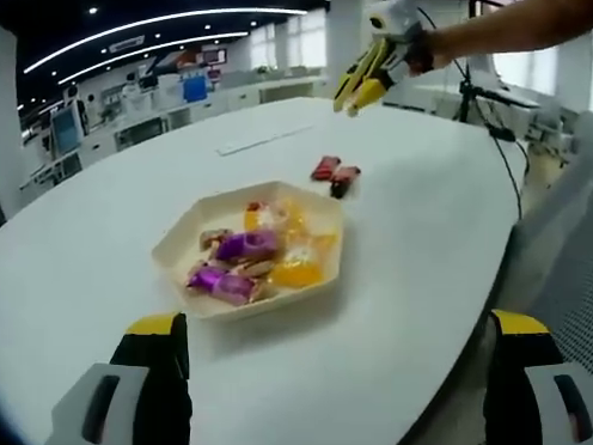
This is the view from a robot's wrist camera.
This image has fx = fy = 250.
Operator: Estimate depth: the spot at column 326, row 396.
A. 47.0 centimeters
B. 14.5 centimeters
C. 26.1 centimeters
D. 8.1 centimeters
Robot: B
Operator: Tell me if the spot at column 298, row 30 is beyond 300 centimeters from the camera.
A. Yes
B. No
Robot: A
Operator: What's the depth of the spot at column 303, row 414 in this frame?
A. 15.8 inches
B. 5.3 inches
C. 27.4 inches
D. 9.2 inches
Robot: B
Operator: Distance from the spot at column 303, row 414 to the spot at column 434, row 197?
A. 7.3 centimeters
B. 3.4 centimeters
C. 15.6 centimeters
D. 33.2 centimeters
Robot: D
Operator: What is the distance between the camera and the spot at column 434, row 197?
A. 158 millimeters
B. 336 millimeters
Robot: B
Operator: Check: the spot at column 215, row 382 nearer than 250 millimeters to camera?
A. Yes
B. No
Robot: A
